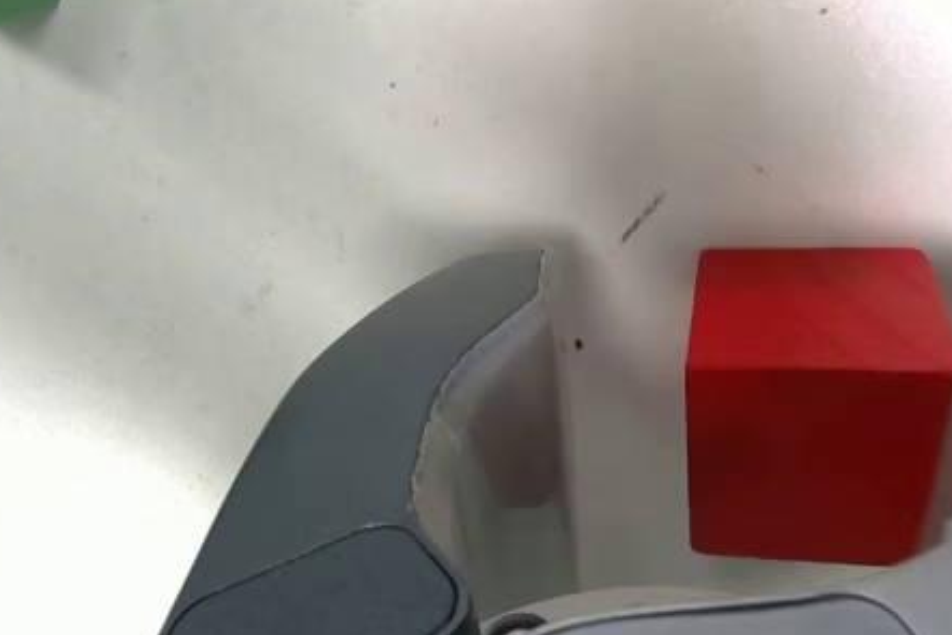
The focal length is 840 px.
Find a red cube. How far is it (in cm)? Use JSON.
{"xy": [823, 351], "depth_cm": 11.9}
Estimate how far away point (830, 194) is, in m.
0.15
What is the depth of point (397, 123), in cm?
15.6
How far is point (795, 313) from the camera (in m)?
0.13
